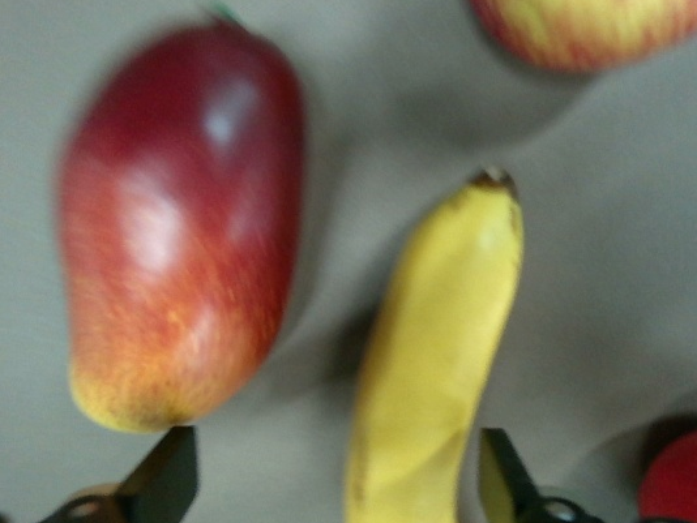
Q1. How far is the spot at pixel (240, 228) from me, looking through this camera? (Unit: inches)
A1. 5.0

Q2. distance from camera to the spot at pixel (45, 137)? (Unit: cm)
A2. 17.7

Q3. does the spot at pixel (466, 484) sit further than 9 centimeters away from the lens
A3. Yep

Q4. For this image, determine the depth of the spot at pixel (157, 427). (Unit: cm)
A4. 14.5

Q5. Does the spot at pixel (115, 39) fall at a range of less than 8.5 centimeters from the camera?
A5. Nope

